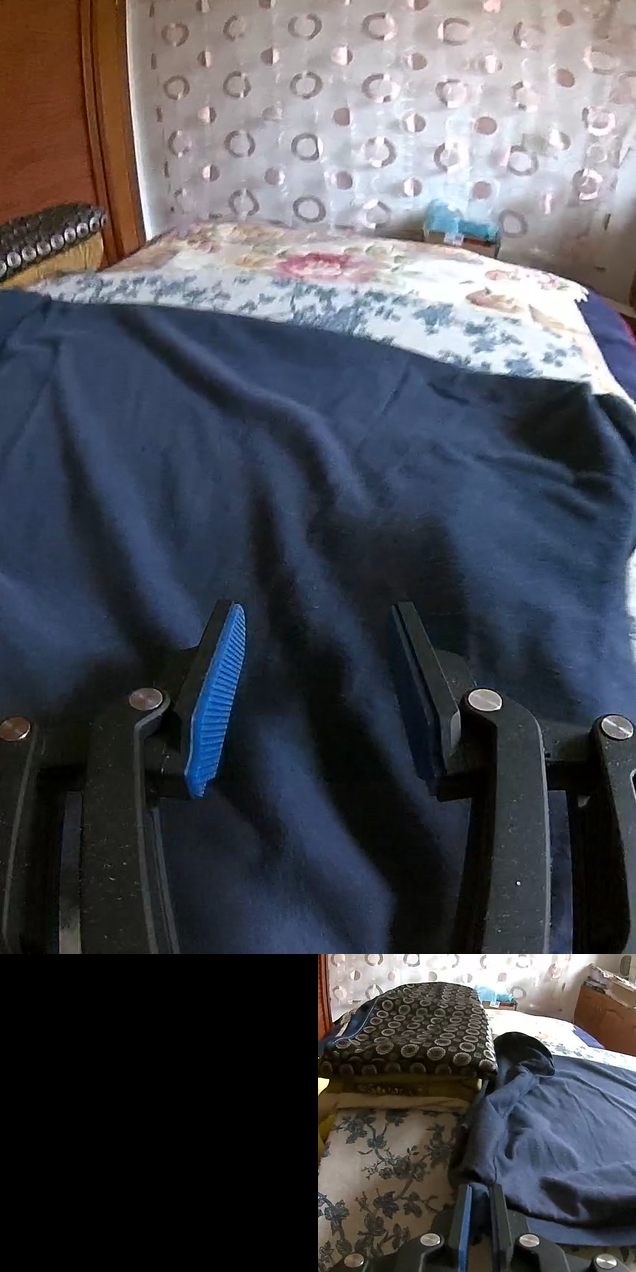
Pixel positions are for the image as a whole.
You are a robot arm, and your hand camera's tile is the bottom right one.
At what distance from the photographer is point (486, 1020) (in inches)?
11.74

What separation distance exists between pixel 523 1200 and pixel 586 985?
2.444 metres

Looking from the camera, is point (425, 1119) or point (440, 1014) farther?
point (440, 1014)

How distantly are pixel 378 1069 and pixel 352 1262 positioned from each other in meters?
0.180

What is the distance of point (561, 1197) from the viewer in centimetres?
16.7

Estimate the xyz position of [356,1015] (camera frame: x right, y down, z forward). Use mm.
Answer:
(-142, -118, 257)

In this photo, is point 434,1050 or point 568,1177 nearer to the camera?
point 568,1177

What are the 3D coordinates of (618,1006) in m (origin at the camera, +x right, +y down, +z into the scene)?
(1.107, -0.873, 1.620)

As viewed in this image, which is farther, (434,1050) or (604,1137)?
(604,1137)

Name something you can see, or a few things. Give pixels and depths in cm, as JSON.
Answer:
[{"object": "navy garment", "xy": [600, 1143], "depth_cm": 23.7}, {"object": "floral bed cover", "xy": [391, 1167], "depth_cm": 18.7}]

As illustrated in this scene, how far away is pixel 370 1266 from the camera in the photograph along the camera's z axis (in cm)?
6.3

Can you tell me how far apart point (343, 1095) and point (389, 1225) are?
141 mm

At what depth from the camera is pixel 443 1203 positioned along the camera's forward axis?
0.556ft

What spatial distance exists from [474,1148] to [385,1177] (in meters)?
0.075

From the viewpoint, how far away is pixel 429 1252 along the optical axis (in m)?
0.067

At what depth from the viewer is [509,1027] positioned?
124.1 cm

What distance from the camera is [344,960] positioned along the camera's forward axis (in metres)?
1.514

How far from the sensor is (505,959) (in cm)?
179.9
